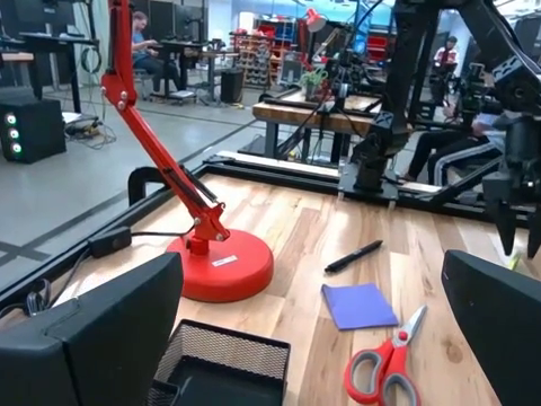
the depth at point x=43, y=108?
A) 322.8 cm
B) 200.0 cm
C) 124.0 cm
A) 322.8 cm
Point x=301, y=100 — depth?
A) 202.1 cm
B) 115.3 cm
A) 202.1 cm
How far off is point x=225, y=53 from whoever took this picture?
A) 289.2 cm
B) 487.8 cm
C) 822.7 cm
B) 487.8 cm
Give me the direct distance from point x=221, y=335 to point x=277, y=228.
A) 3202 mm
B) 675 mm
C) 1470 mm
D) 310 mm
D) 310 mm
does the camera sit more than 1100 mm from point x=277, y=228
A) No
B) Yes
A) No
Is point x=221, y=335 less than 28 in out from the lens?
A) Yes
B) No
A) Yes
